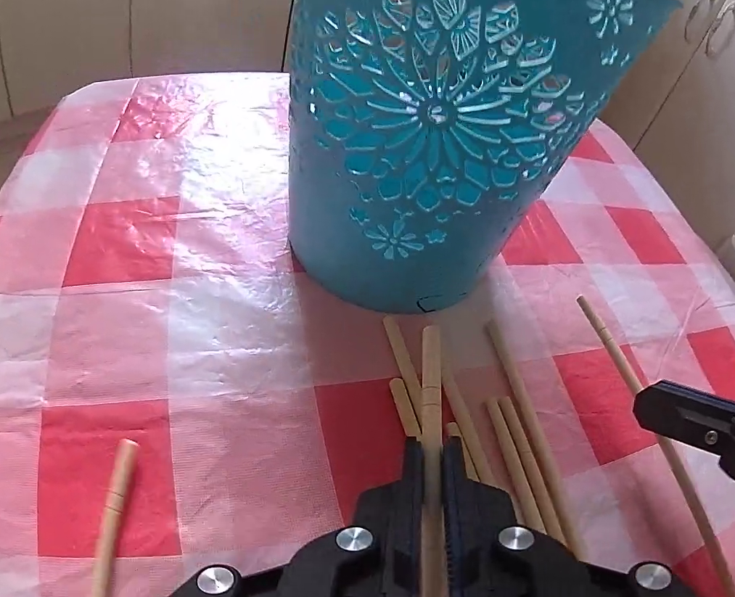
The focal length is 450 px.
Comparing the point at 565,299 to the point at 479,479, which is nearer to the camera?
the point at 479,479

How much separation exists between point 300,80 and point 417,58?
0.153 feet

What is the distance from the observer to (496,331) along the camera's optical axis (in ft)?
0.638

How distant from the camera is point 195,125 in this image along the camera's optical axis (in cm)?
25.4

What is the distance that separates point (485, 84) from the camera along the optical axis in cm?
10.2

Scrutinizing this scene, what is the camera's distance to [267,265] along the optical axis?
19.6 cm

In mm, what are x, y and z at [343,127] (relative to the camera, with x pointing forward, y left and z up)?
(129, 8, 52)

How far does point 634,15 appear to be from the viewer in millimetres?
83

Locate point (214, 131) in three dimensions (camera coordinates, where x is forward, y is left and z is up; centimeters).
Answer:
(25.2, 9.6, 10.3)

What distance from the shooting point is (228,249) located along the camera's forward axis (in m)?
0.197

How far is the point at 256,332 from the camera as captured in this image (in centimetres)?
17.4

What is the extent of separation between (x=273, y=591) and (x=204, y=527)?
0.071 metres

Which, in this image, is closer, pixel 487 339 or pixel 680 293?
pixel 487 339

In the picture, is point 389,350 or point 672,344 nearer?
point 389,350

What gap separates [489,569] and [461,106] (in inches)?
4.22

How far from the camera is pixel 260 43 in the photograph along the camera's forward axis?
892 mm

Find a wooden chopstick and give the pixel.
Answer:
(432,386)

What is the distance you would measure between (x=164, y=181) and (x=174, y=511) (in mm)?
166

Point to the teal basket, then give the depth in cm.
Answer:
(443, 142), 12.0 cm
